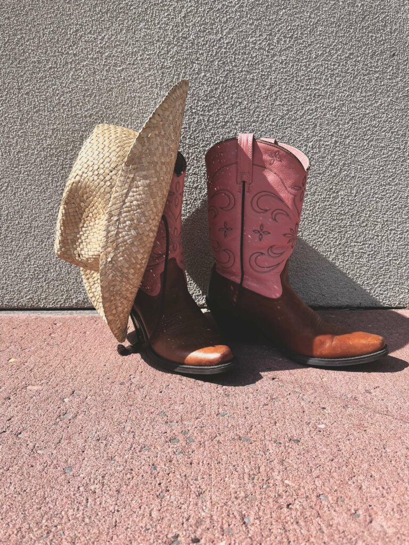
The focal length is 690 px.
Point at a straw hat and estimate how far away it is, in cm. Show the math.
Position in the image: (120, 206)
Endpoints: (93, 304), (179, 82)
Span in pixels = √((179 − 93)² + (304 − 82)²) = 238 px
Actual span ≈ 32.9 cm
Depth = focal length × actual span / span in pixels = 690 × 32.9 / 238 = 95.4 cm
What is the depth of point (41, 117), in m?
1.17
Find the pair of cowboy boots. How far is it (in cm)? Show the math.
Position in the image: (240, 269)
Endpoints: (233, 365), (240, 134)
Span in pixels = √((240 − 233)² + (365 − 134)²) = 231 px
Actual span ≈ 34.4 cm
Depth = focal length × actual span / span in pixels = 690 × 34.4 / 231 = 102.8 cm
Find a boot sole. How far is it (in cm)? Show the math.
Position in the image: (299, 358)
Endpoints: (214, 319), (383, 357)
Span in pixels = √((383 − 214)² + (357 − 319)²) = 173 px
Actual span ≈ 26.8 cm
Depth = focal length × actual span / span in pixels = 690 × 26.8 / 173 = 106.9 cm
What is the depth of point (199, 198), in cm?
119.3
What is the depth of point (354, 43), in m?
1.14
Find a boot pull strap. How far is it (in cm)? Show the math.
Position in the image: (245, 159)
Endpoints: (246, 133), (246, 190)
Span in pixels = 190 − 133 = 57 px
Actual span ≈ 8.3 cm
Depth = focal length × actual span / span in pixels = 690 × 8.3 / 57 = 100.5 cm
